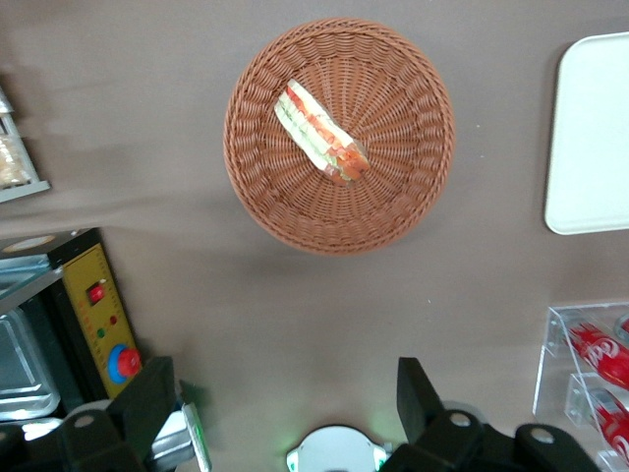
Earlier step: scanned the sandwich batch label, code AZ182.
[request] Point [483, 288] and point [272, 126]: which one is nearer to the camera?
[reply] point [272, 126]
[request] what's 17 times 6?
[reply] 102
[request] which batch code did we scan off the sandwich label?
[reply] AZ182
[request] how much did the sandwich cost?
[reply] can't tell from the photo
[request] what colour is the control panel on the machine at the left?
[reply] yellow
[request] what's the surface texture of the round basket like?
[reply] It has a woven wicker texture with rings of interlaced strands.
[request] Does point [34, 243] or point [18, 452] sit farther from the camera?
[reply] point [34, 243]
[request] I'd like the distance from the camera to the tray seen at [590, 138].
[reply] about 0.528 m
